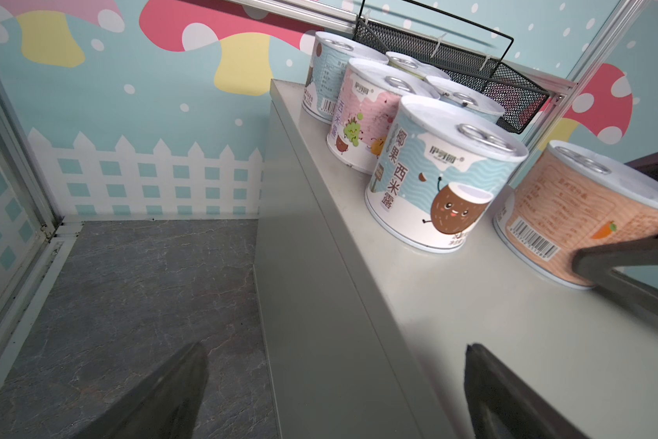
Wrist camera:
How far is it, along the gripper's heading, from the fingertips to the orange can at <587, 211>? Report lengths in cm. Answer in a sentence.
The along-axis distance from the fingertips to the orange can at <587, 211> works out to 7.0 centimetres.
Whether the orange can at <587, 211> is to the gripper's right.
yes
